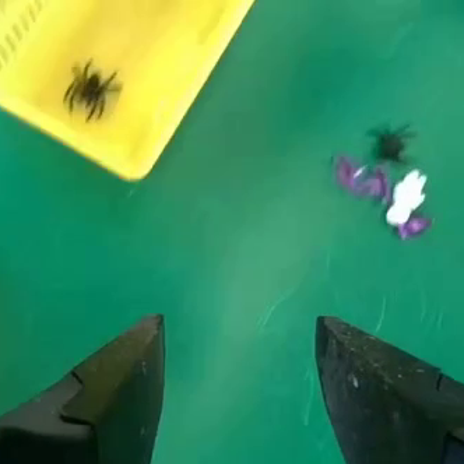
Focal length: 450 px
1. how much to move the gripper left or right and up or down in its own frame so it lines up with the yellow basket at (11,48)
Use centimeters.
11.4 cm left / 7.8 cm up
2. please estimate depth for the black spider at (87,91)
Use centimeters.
26.0 cm
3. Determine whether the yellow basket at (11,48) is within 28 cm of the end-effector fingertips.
yep
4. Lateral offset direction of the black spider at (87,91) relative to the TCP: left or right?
left
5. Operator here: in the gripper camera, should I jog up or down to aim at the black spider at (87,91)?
up
